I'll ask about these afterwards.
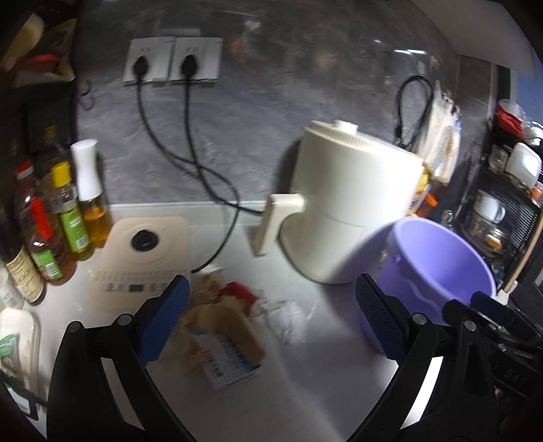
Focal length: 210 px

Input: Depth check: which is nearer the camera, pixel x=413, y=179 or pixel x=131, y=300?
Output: That's pixel x=131, y=300.
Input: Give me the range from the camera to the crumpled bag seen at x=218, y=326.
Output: Approximately 223 mm.
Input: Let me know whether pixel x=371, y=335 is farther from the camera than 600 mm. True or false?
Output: False
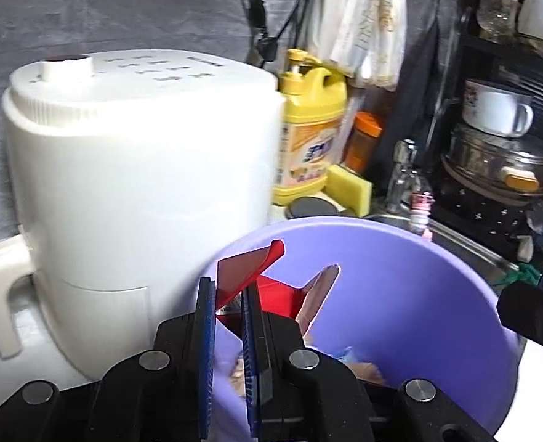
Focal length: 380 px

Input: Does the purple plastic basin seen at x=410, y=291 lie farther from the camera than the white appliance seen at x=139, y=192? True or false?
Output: True
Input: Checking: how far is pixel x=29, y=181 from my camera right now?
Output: Around 199 mm.
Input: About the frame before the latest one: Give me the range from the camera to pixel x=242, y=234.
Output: It's 452 mm away.
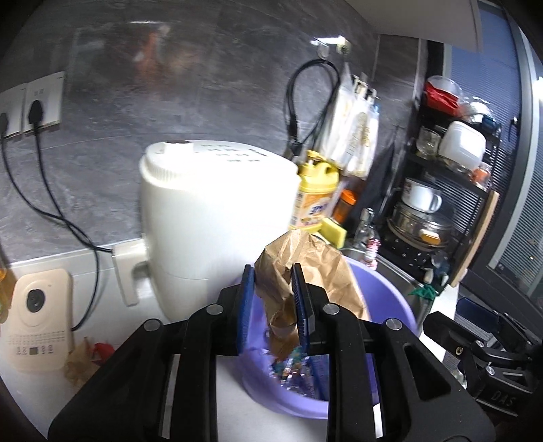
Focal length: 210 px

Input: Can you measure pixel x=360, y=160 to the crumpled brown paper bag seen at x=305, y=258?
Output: Somewhere around 563 mm.
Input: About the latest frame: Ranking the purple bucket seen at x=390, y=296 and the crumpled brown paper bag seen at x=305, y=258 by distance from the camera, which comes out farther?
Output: The purple bucket lies farther out.
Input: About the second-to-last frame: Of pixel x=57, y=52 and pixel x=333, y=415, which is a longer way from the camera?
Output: Pixel x=57, y=52 is deeper.
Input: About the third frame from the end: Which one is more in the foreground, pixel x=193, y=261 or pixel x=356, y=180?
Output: I'd say pixel x=356, y=180.
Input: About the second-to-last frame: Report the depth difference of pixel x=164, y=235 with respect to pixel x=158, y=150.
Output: Roughly 30 mm.
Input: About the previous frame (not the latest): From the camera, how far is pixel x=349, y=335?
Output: Roughly 313 mm from the viewpoint.
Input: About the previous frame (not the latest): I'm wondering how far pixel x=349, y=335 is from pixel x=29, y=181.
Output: Looks like 274 mm.
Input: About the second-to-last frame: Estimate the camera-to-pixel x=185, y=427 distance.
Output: 68 mm from the camera.
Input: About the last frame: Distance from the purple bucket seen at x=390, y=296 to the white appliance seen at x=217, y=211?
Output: That's roughly 218 mm.
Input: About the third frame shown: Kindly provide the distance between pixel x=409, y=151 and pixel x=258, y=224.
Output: Roughly 589 mm in a straight line.
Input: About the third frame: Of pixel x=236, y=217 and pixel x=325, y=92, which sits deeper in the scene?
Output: Pixel x=325, y=92, it's more distant.
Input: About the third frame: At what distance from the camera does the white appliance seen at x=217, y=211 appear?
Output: Its depth is about 194 mm.
